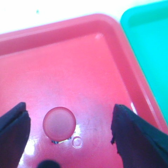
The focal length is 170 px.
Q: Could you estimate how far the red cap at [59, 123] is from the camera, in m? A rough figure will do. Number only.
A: 0.19
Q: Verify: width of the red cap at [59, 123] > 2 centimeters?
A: Yes.
